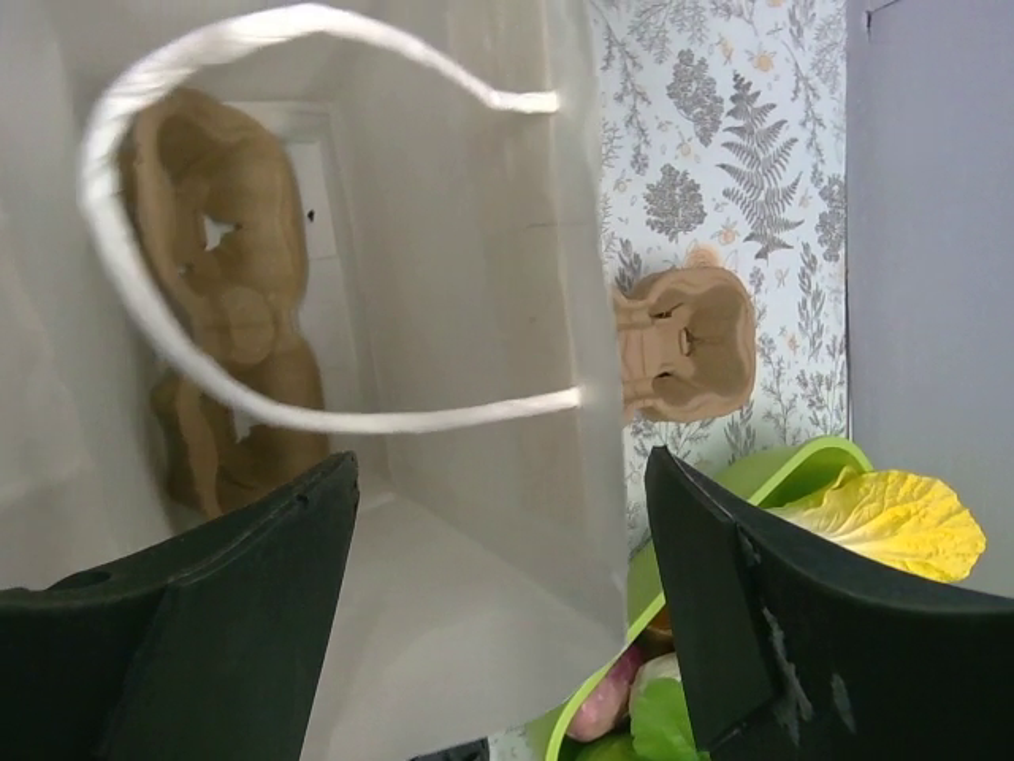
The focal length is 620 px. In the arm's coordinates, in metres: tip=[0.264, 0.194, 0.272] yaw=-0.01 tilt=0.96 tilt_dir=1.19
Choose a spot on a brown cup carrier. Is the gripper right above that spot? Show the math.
Brown cup carrier: at (685, 321)
Going straight down, the gripper lands at: (312, 415)
Offset right in the picture ≈ 0.269 m
Offset up in the picture ≈ 0.068 m
Picture right, in the arm's axes = (cos(yaw), sin(yaw)) = (cos(-0.01), sin(-0.01)) = (1.000, -0.010)
Picture up, in the arm's axes = (-sin(yaw), cos(yaw)) = (0.010, 1.000)
Move = offset right · picture right + offset up · picture up = 0.269 · (1.000, -0.010) + 0.068 · (0.010, 1.000) = (0.270, 0.065) m
New position = tip + move = (0.264, 0.194) + (0.270, 0.065) = (0.534, 0.259) m
Distance to move = √(0.270² + 0.065²) = 0.278 m
Lined up (within 0.02 m)? 0.278 ≥ 0.02, so no
